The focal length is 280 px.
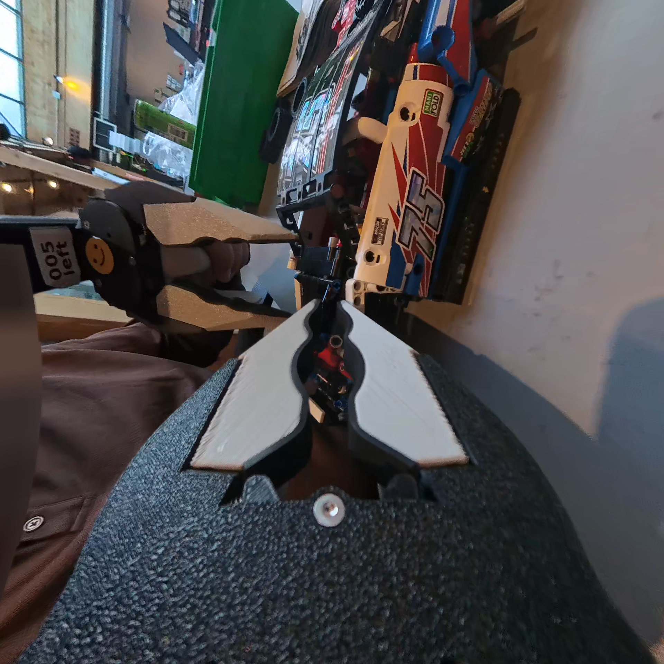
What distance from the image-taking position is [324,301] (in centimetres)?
15.5

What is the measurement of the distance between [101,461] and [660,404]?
35.1 centimetres

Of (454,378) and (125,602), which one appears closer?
(125,602)

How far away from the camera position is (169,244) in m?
0.179

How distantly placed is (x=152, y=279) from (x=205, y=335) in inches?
9.18

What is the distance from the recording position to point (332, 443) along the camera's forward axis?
26.8 cm

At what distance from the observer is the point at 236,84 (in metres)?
0.393

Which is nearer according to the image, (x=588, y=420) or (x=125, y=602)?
(x=125, y=602)

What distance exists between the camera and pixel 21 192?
14.792 ft

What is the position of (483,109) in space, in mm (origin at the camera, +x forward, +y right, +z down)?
(122, 67, -98)

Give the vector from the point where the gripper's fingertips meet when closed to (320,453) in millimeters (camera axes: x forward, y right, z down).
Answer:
(109, -10, 128)

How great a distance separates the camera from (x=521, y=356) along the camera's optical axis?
0.380ft

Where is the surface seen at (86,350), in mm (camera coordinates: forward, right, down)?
(336, -295, 22)

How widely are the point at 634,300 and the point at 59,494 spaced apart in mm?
363

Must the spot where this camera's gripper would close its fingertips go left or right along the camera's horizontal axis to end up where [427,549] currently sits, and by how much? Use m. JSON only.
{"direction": "right", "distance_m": 0.016}

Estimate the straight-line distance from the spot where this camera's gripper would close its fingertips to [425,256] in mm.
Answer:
54

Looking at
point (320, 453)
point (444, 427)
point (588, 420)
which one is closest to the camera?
point (444, 427)

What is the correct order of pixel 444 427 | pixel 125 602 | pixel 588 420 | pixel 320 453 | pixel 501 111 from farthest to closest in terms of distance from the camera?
pixel 320 453, pixel 501 111, pixel 588 420, pixel 444 427, pixel 125 602

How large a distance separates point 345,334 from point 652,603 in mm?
124

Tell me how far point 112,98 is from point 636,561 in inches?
298.77

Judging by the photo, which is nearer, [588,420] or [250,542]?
[250,542]

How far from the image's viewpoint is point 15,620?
167 mm

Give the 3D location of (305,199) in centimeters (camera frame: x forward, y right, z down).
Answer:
(14.9, -1.4, -7.1)

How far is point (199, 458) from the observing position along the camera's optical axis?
64 mm

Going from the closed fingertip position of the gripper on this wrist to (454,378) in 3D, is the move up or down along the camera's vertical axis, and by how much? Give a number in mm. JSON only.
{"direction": "down", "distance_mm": 37}

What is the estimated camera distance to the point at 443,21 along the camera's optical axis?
0.110 metres

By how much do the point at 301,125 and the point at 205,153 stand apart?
1.072 feet
